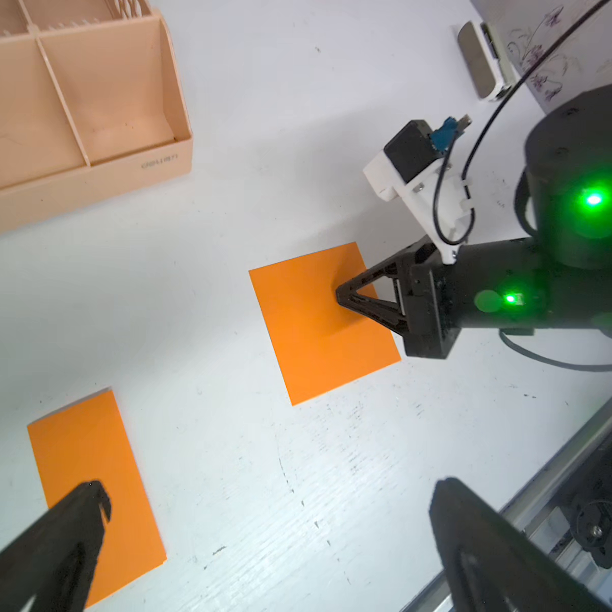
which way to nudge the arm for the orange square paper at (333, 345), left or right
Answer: right
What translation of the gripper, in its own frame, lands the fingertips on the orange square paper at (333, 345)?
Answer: right: 57 mm, down: 88 mm and forward: 203 mm
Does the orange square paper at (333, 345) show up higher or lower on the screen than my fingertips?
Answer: higher
